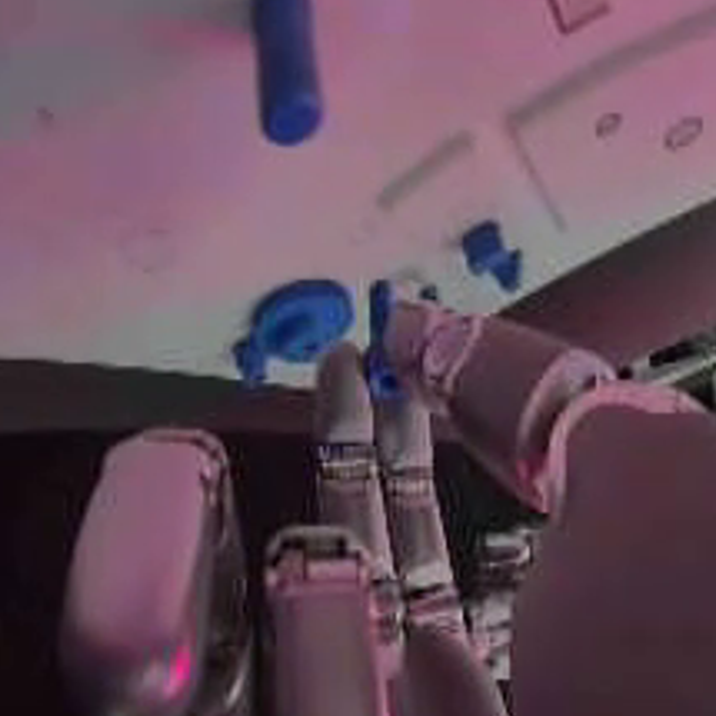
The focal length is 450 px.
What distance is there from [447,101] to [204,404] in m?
0.27

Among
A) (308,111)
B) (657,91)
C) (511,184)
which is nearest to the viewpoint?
(308,111)

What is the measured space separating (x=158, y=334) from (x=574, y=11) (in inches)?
9.09

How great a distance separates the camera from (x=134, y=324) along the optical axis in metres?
0.24

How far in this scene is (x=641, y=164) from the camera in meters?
0.21

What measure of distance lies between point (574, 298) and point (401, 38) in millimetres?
283

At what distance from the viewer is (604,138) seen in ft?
0.64

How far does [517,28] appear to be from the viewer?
150 mm

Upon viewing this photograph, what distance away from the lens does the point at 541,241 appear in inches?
10.78

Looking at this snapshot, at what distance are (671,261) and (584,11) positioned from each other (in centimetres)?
28.8

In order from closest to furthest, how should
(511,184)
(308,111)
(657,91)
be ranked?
1. (308,111)
2. (657,91)
3. (511,184)

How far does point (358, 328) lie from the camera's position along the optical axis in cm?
31.3

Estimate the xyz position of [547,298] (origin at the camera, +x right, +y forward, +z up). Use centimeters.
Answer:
(15.3, 35.5, 4.5)

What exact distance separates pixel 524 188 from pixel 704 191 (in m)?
0.14

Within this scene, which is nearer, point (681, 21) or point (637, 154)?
point (681, 21)

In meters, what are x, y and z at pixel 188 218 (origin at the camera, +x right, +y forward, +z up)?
(-0.073, 0.193, 0.049)

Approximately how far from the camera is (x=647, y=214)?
26.4 cm

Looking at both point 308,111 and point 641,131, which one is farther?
point 641,131

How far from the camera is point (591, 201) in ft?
0.79

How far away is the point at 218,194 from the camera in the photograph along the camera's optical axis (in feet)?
0.62

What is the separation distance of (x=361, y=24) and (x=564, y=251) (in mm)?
204

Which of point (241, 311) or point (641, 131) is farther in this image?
point (241, 311)

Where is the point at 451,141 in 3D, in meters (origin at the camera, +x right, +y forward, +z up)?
(0.037, 0.195, 0.078)
